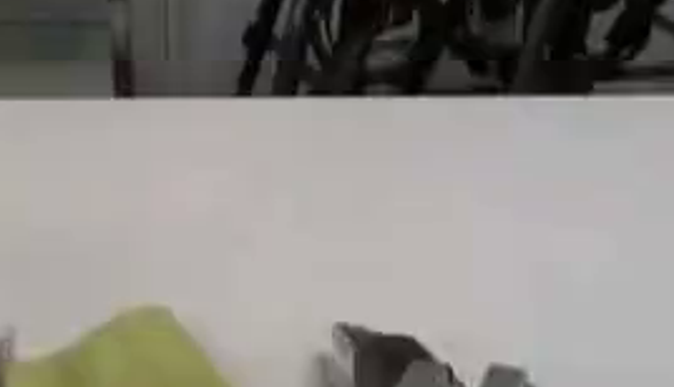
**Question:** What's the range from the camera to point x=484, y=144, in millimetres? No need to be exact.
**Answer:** 345 mm

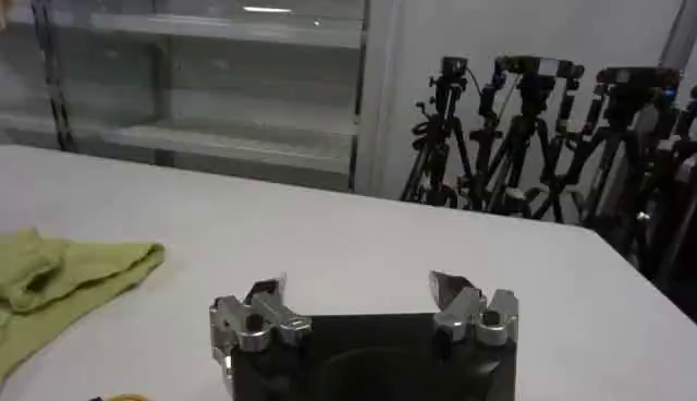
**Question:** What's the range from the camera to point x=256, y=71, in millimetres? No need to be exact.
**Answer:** 1435 mm

